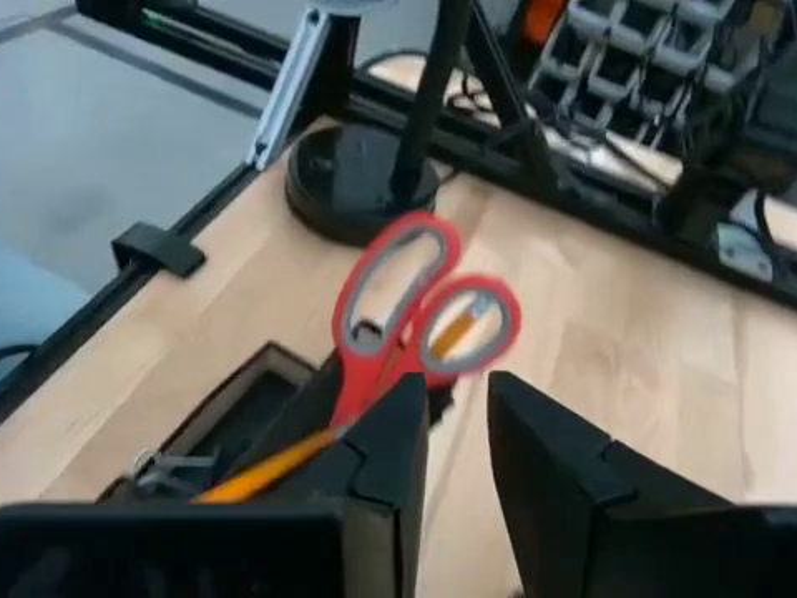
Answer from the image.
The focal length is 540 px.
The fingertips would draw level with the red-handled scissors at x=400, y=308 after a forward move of 115mm.
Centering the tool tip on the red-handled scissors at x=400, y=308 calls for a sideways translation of 11mm left.
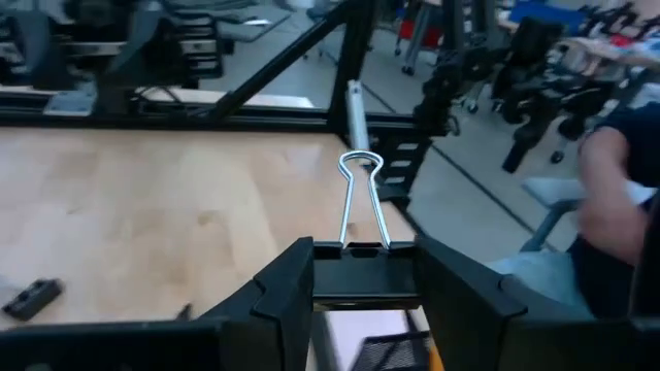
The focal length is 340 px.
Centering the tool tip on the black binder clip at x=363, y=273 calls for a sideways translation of 1mm left.
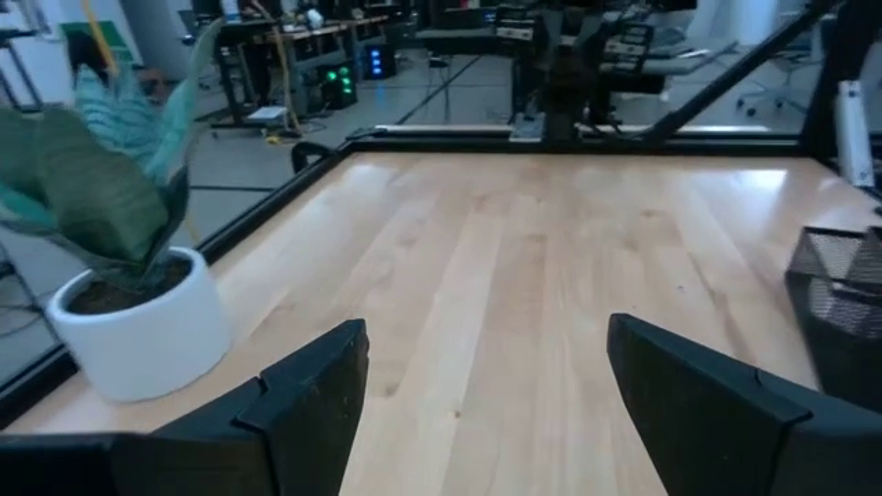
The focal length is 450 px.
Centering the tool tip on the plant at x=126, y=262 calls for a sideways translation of 218mm left.
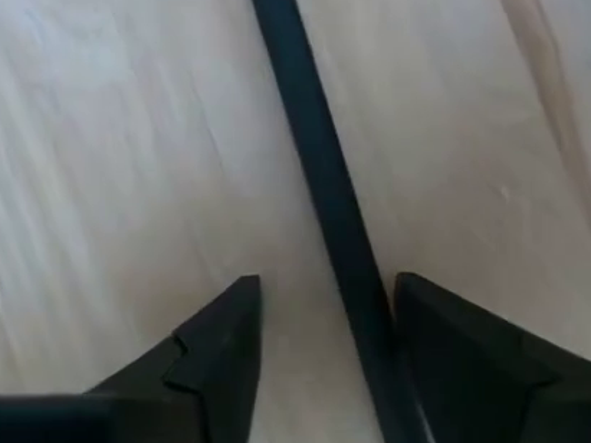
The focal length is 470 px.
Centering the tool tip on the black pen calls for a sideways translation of 2mm left.
